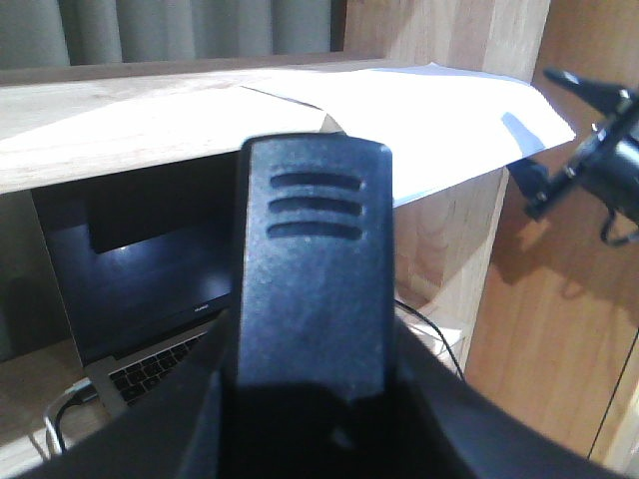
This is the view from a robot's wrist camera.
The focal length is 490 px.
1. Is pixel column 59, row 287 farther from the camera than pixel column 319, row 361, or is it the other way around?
pixel column 59, row 287
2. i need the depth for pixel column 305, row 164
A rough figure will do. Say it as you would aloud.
ten centimetres
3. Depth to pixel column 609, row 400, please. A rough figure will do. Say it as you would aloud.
sixty-seven centimetres
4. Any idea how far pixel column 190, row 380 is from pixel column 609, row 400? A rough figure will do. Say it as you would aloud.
seventy-six centimetres
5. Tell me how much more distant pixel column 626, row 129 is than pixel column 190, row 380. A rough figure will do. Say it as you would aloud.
thirty-three centimetres
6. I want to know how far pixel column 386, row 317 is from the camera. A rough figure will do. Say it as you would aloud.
nine centimetres
